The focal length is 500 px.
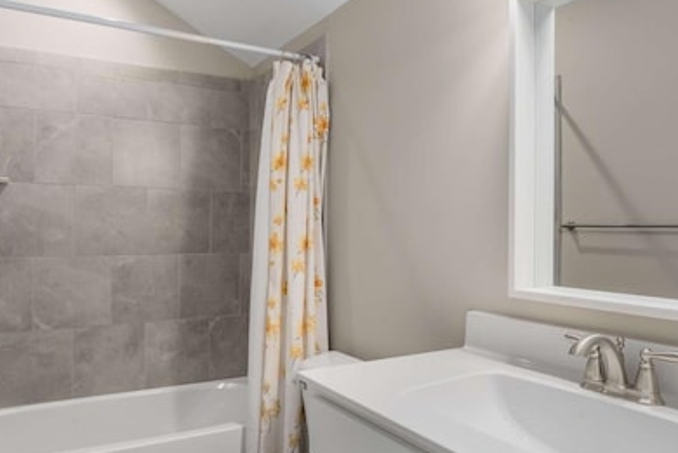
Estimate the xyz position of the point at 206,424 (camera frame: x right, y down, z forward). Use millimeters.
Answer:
(-733, 1081, 2632)

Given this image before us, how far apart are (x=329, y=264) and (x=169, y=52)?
149 cm

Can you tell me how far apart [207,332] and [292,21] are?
169 cm

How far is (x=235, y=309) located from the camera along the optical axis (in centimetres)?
283

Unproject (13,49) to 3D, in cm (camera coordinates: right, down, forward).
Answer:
(-155, -84, 223)

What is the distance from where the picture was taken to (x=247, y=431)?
204 cm

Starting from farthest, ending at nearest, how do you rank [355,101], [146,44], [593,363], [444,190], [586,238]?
[146,44] → [355,101] → [444,190] → [586,238] → [593,363]

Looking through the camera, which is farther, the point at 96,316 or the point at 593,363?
the point at 96,316

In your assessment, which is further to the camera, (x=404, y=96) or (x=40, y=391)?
(x=40, y=391)

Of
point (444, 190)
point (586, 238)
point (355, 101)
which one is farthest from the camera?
point (355, 101)

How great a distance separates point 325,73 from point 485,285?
1.21 m

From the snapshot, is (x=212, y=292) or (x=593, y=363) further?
(x=212, y=292)

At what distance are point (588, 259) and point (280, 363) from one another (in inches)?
48.5

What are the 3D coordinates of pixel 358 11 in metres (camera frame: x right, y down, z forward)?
(0.07, -0.86, 2.02)

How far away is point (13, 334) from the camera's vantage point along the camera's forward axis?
2202 mm

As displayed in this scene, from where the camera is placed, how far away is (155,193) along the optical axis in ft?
8.45

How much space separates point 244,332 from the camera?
287cm

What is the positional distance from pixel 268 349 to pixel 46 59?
1.76 m

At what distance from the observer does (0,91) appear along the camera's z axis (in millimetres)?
2193

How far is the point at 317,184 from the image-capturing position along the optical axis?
2.13 metres

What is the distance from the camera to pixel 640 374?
40.7 inches

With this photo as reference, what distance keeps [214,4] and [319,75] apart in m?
0.77

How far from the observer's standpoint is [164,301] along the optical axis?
2600 mm
